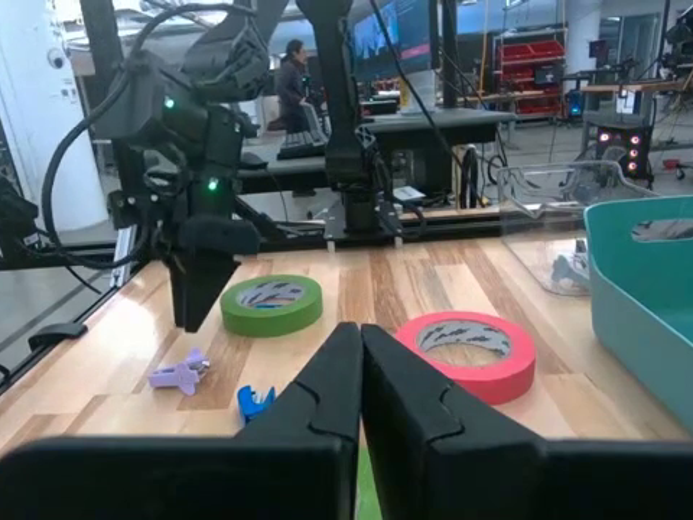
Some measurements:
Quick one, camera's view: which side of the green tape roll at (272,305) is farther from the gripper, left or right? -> left
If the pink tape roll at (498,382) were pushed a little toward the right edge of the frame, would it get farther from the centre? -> yes
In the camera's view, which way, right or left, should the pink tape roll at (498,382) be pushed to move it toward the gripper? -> left
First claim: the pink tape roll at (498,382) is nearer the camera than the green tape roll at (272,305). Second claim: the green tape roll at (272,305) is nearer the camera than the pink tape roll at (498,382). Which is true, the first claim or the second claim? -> the first claim
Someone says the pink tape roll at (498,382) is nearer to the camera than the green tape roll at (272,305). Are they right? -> yes
